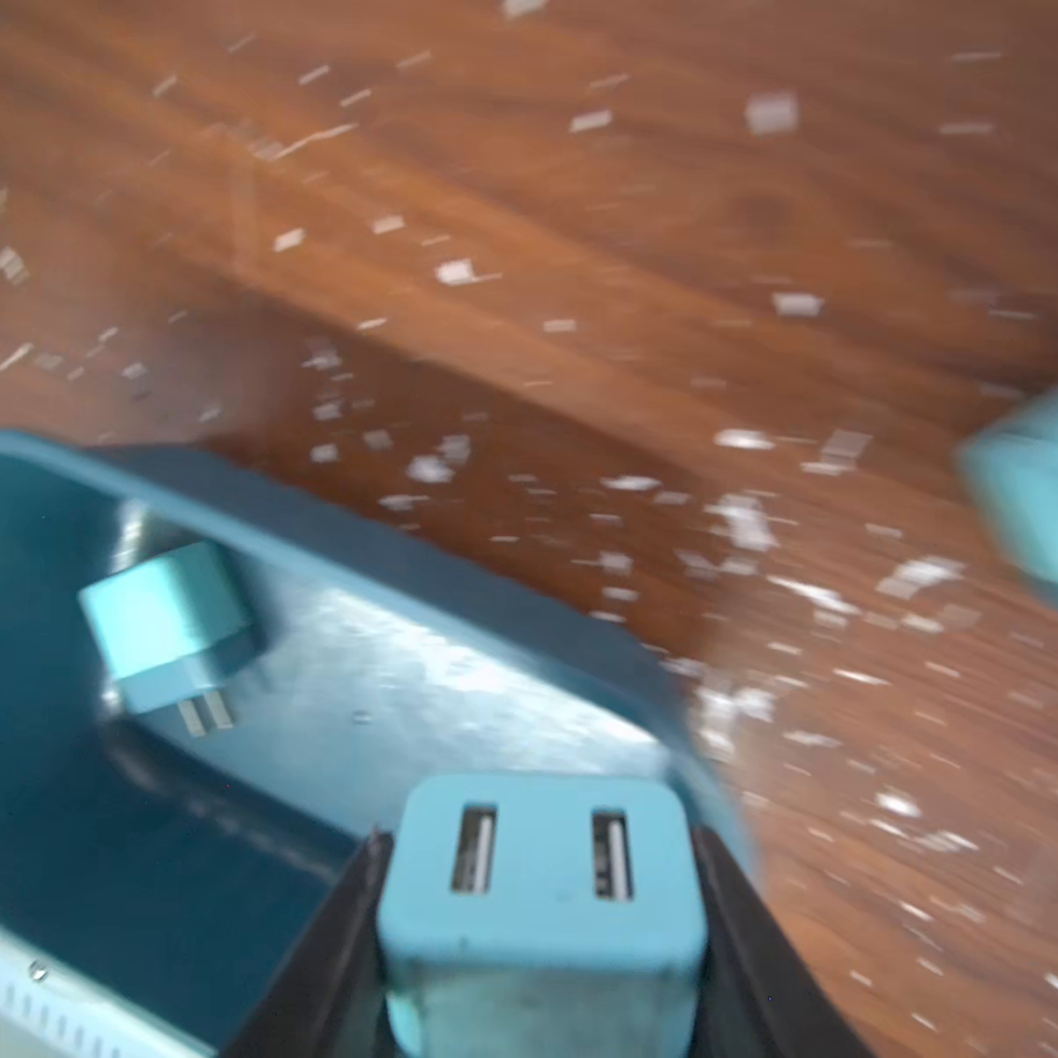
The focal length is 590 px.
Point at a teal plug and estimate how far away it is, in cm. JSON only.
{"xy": [540, 898], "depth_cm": 7.0}
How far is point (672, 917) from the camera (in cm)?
6.9
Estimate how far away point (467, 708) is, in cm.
21.3
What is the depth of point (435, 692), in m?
0.214
